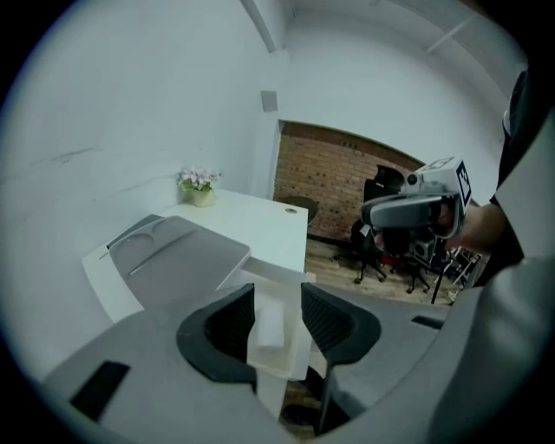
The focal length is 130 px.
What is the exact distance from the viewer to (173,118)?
1.203 ft

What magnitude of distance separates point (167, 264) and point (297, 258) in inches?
12.59

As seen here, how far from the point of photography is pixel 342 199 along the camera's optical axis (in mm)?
1511

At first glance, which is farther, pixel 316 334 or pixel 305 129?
pixel 305 129

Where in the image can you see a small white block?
(271, 325)

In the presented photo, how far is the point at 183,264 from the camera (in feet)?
0.629

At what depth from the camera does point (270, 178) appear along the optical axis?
153.1cm

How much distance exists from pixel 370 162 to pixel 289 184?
1.010m

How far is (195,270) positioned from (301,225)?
461mm

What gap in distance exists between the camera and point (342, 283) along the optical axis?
124.1 cm

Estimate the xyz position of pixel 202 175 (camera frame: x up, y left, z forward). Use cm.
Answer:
(19.2, 31.7, 49.4)

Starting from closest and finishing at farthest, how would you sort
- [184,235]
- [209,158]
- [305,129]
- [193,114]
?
[184,235], [193,114], [209,158], [305,129]

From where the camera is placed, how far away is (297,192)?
1.605 m

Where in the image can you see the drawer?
(264,360)

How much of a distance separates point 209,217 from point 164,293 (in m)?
0.405

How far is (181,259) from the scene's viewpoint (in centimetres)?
20.0

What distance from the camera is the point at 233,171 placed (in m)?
0.983

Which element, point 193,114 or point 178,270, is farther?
point 193,114

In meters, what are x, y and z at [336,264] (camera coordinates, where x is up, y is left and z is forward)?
(-0.530, -0.715, 1.488)
